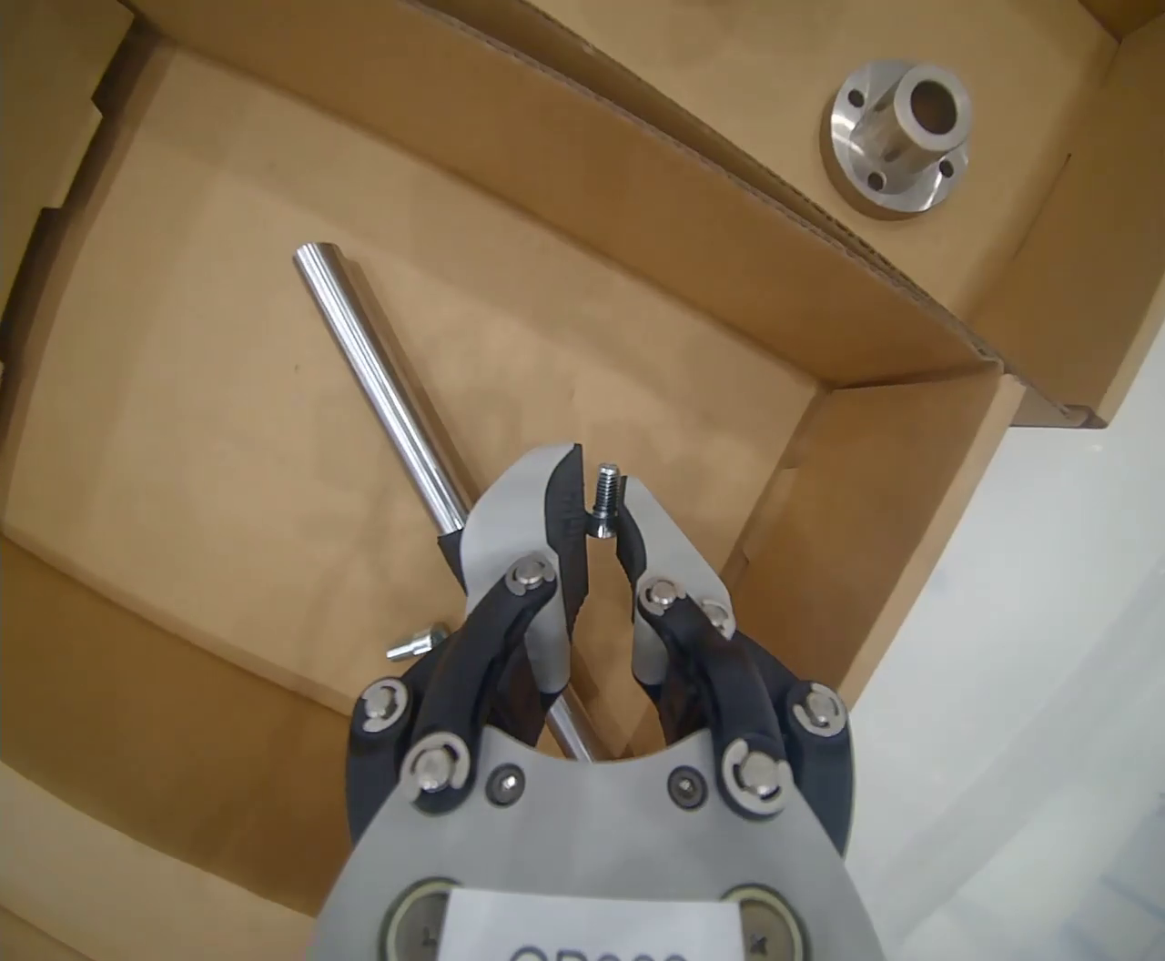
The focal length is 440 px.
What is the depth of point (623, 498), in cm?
12.2
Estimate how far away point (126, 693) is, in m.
0.136
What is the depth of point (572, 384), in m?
0.160
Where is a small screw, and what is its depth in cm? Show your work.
Pixel: (605, 504)
Edge pixels: (600, 539), (606, 464)
Span in pixels = √((606 - 600)² + (539 - 464)²) = 75 px
True span ≈ 2.2 cm
Distance from the camera = focal length × true span / span in pixels = 440 × 2.2 / 75 = 12.9 cm
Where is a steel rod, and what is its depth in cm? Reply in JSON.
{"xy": [383, 383], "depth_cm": 14.5}
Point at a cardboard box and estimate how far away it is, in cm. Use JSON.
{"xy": [183, 300], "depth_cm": 14.4}
